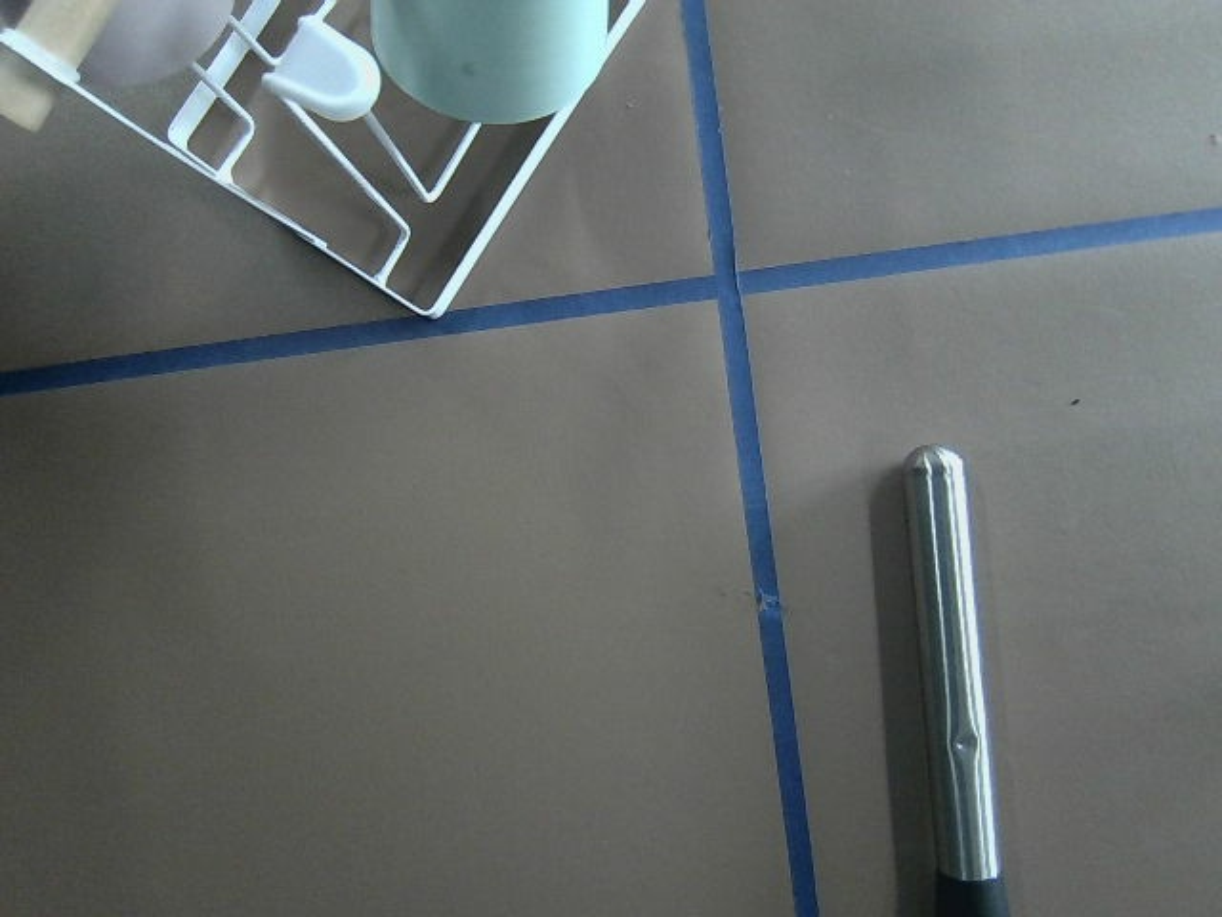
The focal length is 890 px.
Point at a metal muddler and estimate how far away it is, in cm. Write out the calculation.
Location: (936, 482)
Endpoints: (925, 684), (982, 679)
Size in pixels = √((982 - 925)² + (684 - 679)²) = 57 px
Real size ≈ 2.2 cm
Distance = focal length × real size / size in pixels = 890 × 2.2 / 57 = 34.4 cm
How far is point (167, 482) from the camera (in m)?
0.375
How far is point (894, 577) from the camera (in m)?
0.371
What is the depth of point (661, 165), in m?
0.368
